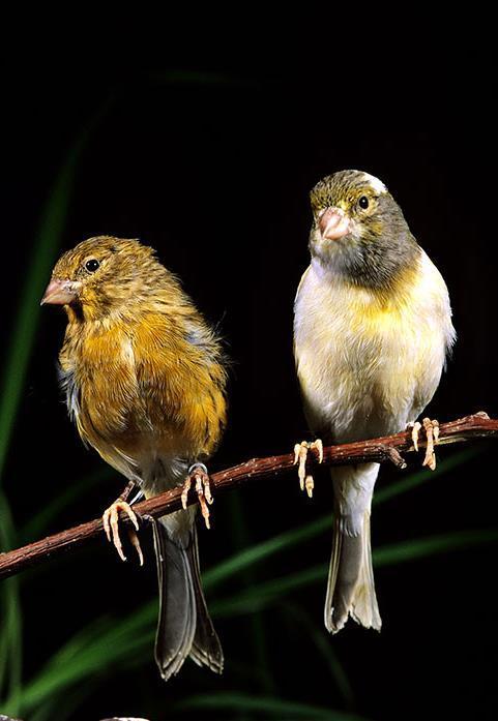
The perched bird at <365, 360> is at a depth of 51.0 centimetres.
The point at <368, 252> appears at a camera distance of 49.2 centimetres.
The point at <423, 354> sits 51.5 centimetres from the camera.
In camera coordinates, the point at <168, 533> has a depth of 54.0 centimetres.
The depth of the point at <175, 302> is 52.5 centimetres.
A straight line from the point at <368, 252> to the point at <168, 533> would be 11.1 centimetres long.
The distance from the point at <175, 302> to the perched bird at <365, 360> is 6.0 centimetres.
